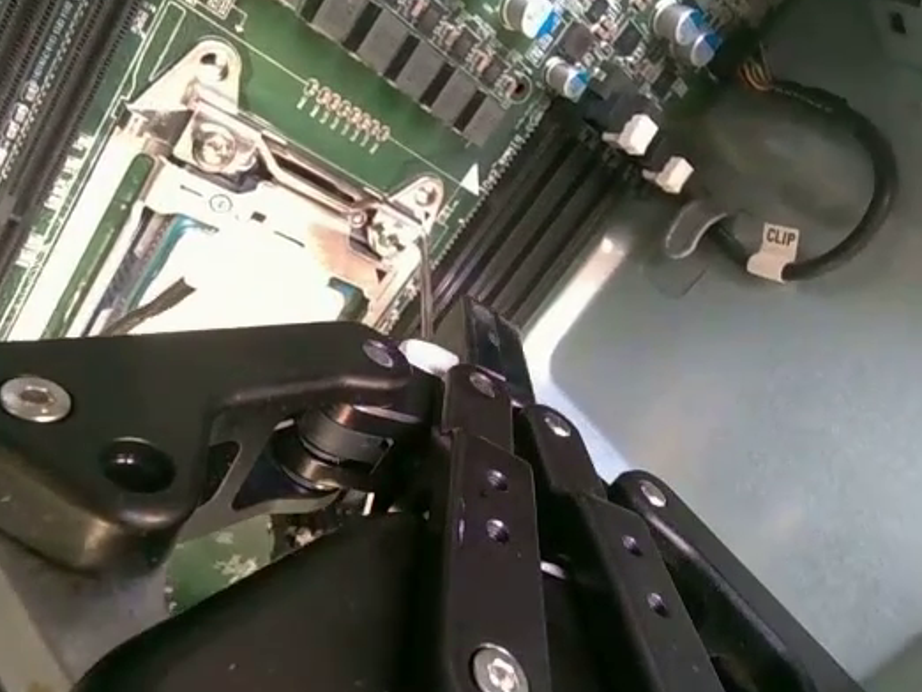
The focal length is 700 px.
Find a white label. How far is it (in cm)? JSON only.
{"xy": [776, 255], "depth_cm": 17.1}
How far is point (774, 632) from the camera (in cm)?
9.2
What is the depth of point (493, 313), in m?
0.154
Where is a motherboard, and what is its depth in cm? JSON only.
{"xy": [152, 136], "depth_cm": 12.9}
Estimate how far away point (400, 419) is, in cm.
10.8
